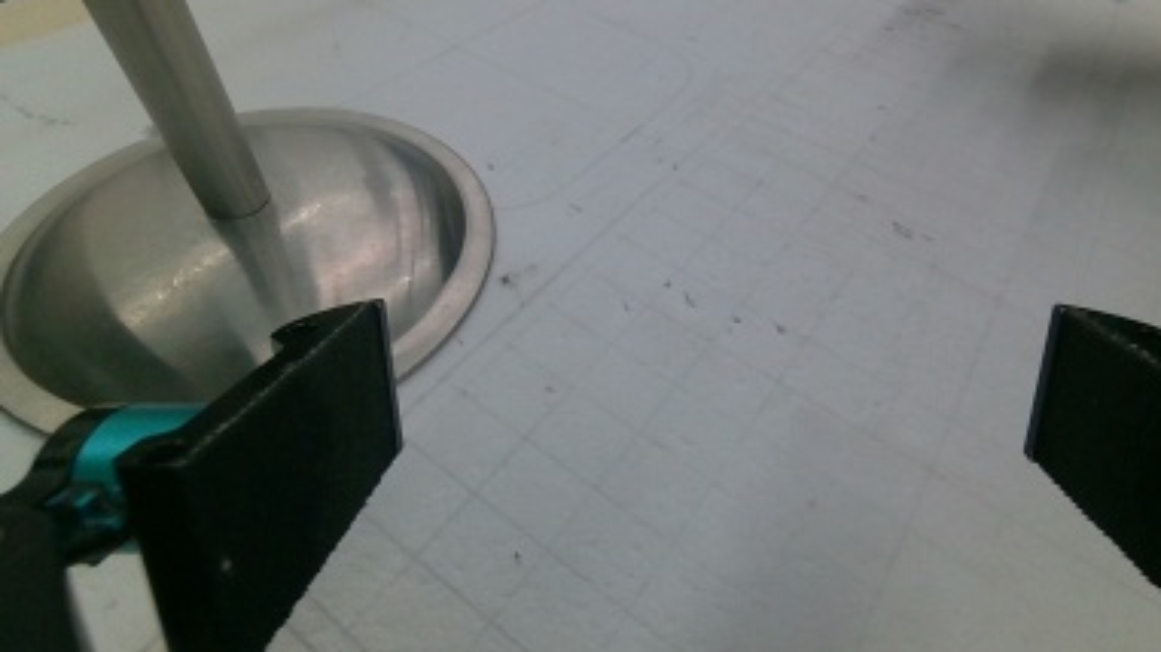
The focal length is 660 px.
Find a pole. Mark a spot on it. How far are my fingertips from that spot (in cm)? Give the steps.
Where the fingertips would meet: pixel (702, 336), depth ≈ 11.4 cm
Pole: pixel (163, 65), depth ≈ 15.8 cm
Ahead = object depth − fingertip depth = 15.8 − 11.4 = 4.4 cm
Right of the fingertips ≈ -12.6 cm
Down from the fingertips ≈ -6.2 cm
Total distance = √(ahead² + right² + down²) = √(4.4² + (-12.6)² + (-6.2)²) = 14.7 cm
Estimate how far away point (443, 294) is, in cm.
20.2
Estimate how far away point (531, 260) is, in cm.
21.9
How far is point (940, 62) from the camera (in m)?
0.339
